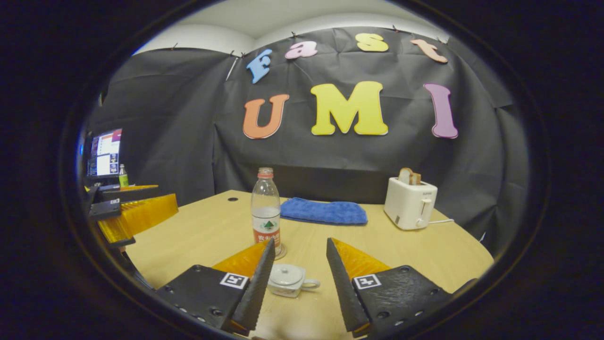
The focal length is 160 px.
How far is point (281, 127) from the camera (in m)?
0.846
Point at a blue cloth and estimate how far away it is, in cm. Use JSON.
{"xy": [336, 213], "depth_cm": 56.4}
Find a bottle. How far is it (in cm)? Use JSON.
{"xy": [265, 192], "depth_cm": 30.4}
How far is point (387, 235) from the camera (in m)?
0.406
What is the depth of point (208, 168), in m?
1.094
